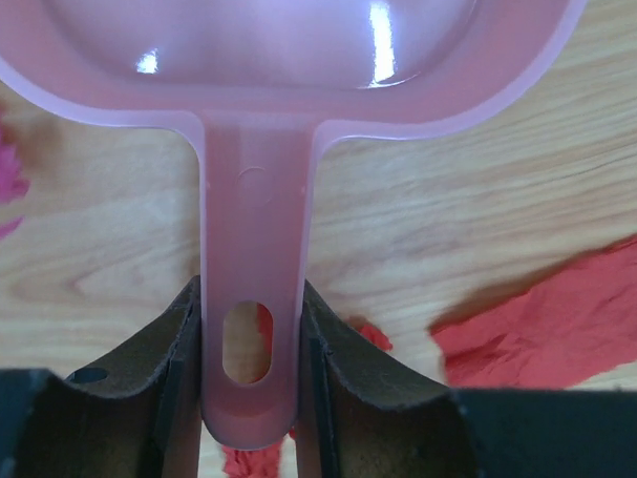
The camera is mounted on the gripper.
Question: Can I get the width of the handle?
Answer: 1.0 inches

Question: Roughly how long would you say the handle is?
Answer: 3.3 inches

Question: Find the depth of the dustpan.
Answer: 5.0 inches

